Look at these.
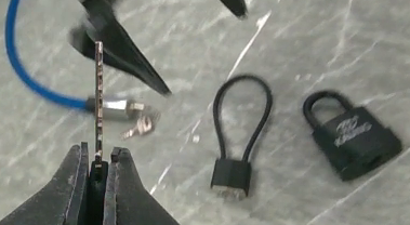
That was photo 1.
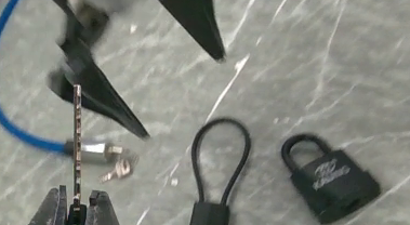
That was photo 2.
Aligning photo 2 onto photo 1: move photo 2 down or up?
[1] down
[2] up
2
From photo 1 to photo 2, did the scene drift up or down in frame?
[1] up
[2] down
2
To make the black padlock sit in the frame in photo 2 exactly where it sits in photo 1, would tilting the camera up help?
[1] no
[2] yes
1
